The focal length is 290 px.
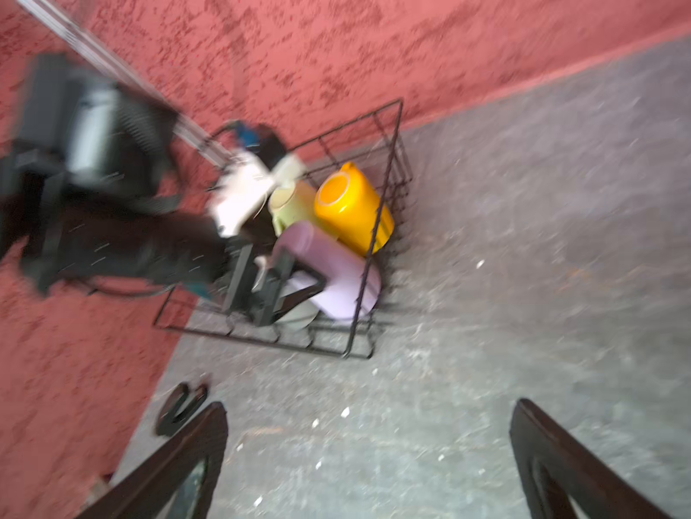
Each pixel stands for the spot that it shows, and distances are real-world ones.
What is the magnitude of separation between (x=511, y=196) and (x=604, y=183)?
3.73 inches

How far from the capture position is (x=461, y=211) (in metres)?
0.401

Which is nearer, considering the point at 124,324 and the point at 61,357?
the point at 61,357

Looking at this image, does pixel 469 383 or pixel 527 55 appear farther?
pixel 527 55

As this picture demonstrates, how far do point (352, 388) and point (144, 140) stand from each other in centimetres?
32.4

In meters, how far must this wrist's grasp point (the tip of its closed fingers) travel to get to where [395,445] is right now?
0.267

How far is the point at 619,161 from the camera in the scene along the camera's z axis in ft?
0.999

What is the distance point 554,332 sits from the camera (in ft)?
0.899

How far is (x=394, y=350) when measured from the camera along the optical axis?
14.53 inches

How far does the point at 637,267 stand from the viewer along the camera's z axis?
0.256 meters

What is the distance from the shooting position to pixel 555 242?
1.013 feet

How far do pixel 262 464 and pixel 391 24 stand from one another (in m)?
0.625

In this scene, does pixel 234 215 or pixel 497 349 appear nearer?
pixel 234 215

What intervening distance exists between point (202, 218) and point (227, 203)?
0.91 inches

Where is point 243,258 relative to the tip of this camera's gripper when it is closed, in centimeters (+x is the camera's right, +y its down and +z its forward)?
(-8.9, -5.0, 14.8)

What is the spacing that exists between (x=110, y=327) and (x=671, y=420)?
884mm

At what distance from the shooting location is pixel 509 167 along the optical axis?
0.386 meters

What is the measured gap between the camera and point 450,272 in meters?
0.370

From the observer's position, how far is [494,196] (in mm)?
381

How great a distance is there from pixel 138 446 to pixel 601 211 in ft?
2.775

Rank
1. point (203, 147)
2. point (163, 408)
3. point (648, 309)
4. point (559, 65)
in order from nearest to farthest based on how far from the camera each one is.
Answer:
point (648, 309) → point (559, 65) → point (163, 408) → point (203, 147)

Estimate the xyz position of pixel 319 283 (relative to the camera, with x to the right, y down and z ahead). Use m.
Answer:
(-0.025, 0.022, 0.298)

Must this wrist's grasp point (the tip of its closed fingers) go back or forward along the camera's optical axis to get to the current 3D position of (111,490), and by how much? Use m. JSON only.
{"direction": "back", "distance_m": 0.029}

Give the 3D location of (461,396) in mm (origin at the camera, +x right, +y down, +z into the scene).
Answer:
(123, 134, 300)

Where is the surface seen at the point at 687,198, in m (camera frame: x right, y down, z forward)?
(0.328, -0.054, 0.255)

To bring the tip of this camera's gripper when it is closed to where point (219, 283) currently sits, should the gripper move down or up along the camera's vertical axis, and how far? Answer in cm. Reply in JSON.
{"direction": "up", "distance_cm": 3.0}

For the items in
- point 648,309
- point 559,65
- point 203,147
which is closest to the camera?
point 648,309
